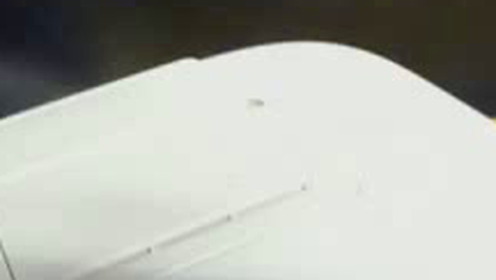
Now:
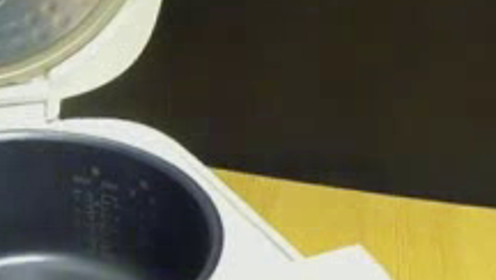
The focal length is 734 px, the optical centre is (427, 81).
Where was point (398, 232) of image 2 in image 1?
out of view
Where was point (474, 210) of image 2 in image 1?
out of view
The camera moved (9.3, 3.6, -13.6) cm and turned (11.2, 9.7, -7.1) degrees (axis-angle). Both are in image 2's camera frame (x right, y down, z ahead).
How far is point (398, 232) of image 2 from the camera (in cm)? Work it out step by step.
Match in image 1: out of view, so can't triangulate
Depth by eye ≈ 65.6 cm
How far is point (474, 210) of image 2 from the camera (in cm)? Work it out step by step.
Match in image 1: out of view, so can't triangulate
Depth by eye ≈ 71.9 cm
